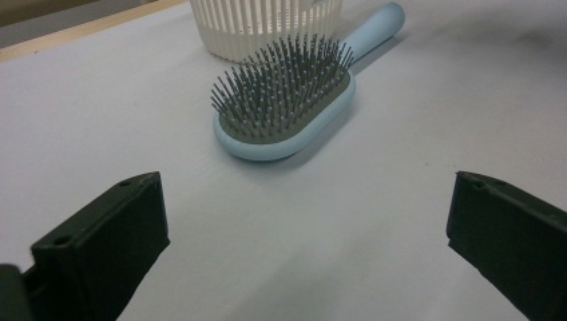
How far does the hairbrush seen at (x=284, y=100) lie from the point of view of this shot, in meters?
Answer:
0.188 m
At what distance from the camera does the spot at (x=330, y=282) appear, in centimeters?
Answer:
14.2 cm
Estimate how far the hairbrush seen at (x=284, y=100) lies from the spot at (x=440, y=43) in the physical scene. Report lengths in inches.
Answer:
7.9 in
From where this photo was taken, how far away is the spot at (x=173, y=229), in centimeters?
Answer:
16.5 cm
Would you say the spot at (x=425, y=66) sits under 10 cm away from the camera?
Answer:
No
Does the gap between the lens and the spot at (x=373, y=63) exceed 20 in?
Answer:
No
